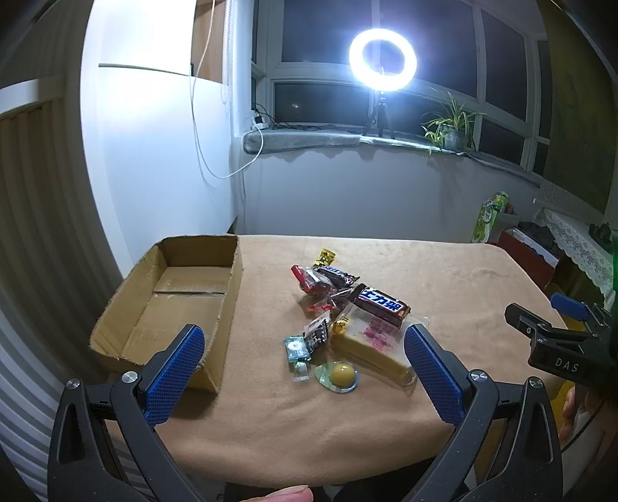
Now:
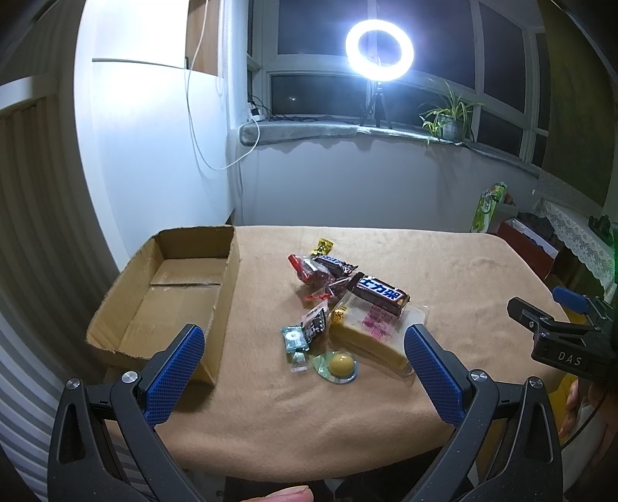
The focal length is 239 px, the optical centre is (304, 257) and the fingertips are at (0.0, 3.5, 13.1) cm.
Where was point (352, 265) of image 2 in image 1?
[354, 276]
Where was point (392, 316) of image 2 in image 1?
[393, 327]
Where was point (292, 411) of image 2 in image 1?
[294, 420]
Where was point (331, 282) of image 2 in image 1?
[334, 293]
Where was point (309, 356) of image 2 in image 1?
[311, 366]
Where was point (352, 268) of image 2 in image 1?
[353, 279]
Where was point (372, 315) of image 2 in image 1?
[374, 326]
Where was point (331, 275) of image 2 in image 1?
[333, 286]
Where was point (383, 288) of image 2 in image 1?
[385, 300]
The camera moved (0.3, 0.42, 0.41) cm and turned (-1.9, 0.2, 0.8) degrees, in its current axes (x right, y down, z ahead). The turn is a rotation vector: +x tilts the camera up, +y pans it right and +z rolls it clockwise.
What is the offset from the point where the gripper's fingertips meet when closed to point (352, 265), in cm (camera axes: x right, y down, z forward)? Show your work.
Match in image 1: (354, 276)
Lens distortion: small
Without the rotation = (354, 276) rotated by (1.9, -0.2, -0.8) degrees = (353, 267)
Parallax in y = 267 - 265 = 2 px, too small to triangulate
Depth by eye ~ 38.6 cm
Right of the camera = (x - centre x) * depth / focal length = (352 - 304) * 38.6 / 239 = 7.8 cm
Down from the camera = (y - centre y) * depth / focal length = (265 - 257) * 38.6 / 239 = 1.3 cm
From the fingertips = (right, down, depth) - fingertips = (7.8, 1.3, 38.6) - (0.0, 3.5, 13.1) = (7.8, -2.2, 25.5) cm
Would the fingertips close on that exact spot? no
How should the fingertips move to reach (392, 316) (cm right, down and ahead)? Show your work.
Match in image 1: (393, 327)
Lens distortion: small
Without the rotation = (393, 327) rotated by (1.9, -0.2, -0.8) degrees = (392, 317)
Parallax in y = 317 - 316 = 1 px, too small to triangulate
Depth by eye ~ 26.2 cm
Right of the camera ~ 10.4 cm
Down from the camera ~ 7.0 cm
From the fingertips = (right, down, depth) - fingertips = (10.4, 7.0, 26.2) - (0.0, 3.5, 13.1) = (10.4, 3.5, 13.1) cm
Would the fingertips close on that exact spot? no
